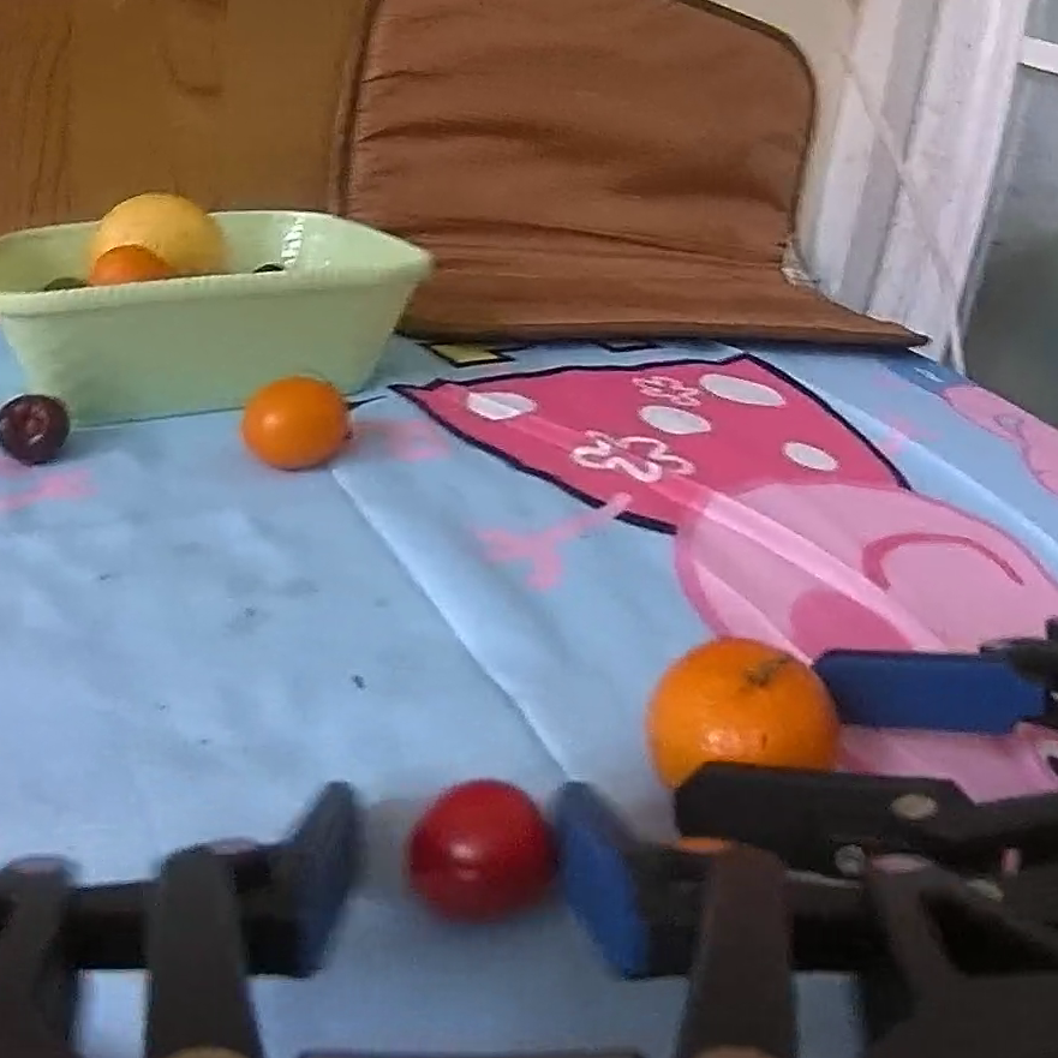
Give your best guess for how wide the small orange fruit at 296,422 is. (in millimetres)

about 35 mm

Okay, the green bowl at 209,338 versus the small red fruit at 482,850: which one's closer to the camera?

the small red fruit

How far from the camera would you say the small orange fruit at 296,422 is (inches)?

about 10.8 in

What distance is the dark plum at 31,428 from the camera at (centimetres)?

about 26.3 cm

